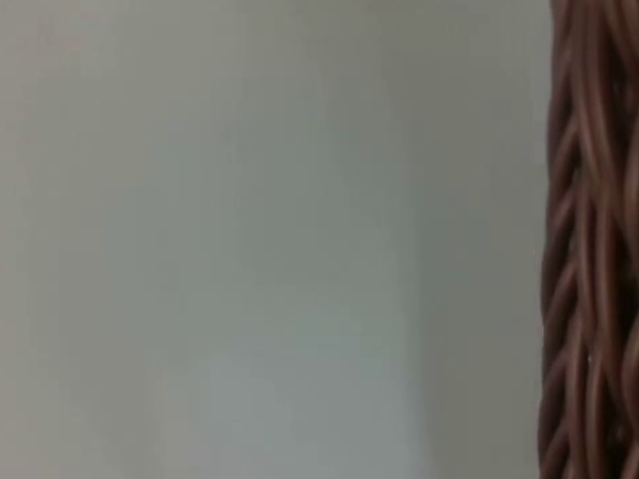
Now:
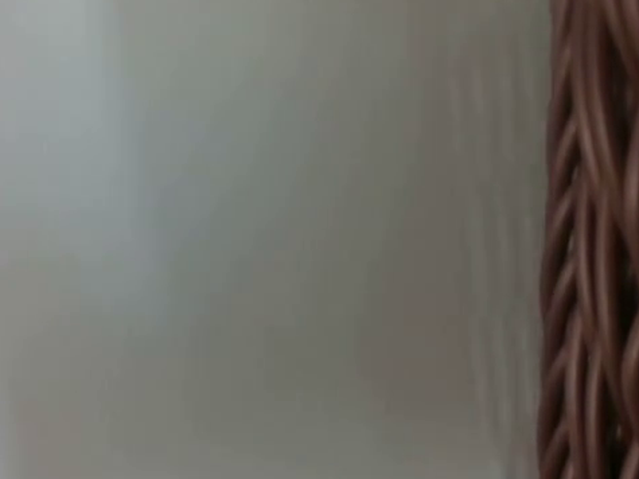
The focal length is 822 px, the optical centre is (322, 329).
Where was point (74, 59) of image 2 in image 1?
out of view
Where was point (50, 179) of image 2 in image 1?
out of view
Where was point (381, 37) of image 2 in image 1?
out of view
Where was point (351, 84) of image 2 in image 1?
out of view
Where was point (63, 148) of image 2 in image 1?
out of view
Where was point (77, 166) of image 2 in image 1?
out of view
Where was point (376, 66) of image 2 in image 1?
out of view
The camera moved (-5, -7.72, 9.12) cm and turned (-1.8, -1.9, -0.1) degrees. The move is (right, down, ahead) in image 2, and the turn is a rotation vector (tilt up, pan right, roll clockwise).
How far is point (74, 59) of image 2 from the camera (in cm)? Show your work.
Match in image 1: out of view, so can't triangulate
Depth ≈ 12.2 cm
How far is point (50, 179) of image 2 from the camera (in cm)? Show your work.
Match in image 1: out of view, so can't triangulate
Depth ≈ 12.3 cm
